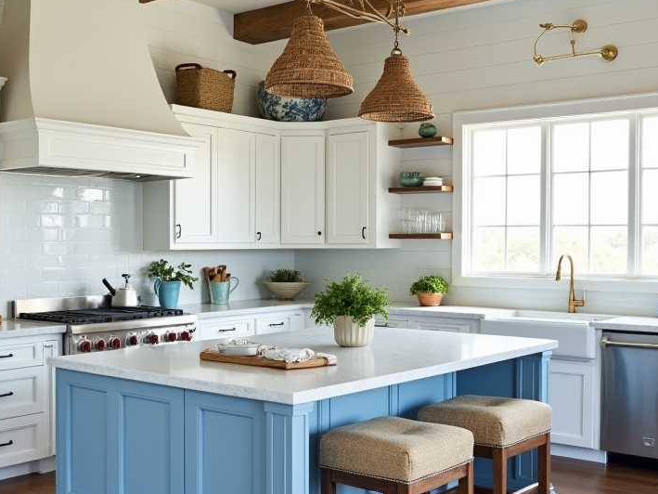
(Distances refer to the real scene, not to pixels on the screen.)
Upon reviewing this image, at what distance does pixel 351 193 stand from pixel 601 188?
1.86 m

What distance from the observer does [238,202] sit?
645cm

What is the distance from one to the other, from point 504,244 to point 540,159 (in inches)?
27.0

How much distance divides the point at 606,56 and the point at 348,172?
80.9 inches

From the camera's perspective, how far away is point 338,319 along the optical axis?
3946 millimetres

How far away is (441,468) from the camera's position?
318 cm

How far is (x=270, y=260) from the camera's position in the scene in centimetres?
729

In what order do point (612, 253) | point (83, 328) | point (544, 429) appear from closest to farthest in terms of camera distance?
point (544, 429) < point (83, 328) < point (612, 253)

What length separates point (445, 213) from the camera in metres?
6.62

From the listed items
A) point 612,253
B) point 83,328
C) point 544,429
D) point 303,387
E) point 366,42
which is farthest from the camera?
point 366,42

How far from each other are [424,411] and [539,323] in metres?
1.83

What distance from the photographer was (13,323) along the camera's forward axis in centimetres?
493

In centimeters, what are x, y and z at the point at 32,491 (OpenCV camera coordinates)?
(-163, 135, 455)

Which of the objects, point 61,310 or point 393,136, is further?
point 393,136

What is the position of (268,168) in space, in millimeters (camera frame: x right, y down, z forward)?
(-483, -626, 6699)

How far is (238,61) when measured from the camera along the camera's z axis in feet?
22.6

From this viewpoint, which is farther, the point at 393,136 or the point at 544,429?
the point at 393,136

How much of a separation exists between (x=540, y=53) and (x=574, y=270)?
157 centimetres

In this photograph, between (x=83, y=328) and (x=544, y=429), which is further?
(x=83, y=328)

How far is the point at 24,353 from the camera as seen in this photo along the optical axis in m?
4.72

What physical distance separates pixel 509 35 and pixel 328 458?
159 inches

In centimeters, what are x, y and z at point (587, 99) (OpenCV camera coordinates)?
(178, -101, 585)

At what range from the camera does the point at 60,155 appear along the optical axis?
4.81 metres
